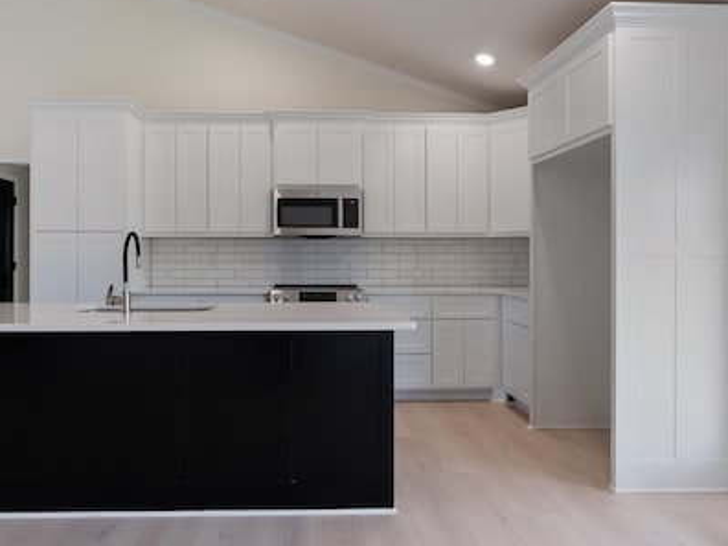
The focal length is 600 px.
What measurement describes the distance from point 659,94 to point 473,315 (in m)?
2.39

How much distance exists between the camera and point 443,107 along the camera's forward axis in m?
5.59

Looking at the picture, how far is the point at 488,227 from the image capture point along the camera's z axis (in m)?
5.27

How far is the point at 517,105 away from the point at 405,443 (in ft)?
10.8

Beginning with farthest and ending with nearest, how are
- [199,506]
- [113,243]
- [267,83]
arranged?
[267,83]
[113,243]
[199,506]

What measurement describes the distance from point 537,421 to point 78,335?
3092mm

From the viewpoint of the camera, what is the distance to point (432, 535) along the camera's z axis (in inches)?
103

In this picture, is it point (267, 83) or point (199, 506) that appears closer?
point (199, 506)

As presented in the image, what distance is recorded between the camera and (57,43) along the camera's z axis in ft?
17.0

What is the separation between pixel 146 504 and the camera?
2.74 metres

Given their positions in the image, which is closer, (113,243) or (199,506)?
(199,506)

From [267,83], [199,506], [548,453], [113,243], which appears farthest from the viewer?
[267,83]

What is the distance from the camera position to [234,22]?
211 inches

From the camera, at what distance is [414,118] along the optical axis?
202 inches

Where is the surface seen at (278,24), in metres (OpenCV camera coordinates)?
(-0.77, -2.21, 5.23)

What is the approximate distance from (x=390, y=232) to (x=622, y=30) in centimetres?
254

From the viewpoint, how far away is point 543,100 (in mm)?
3965

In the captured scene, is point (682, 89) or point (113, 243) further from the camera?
point (113, 243)

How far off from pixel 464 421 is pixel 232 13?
4008 millimetres

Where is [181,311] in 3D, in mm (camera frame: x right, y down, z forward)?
(-927, 192, 2993)

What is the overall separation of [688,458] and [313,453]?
1.90 m

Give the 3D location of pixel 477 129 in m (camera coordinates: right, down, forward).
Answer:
(0.96, -1.24, 5.20)

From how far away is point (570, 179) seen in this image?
4281mm
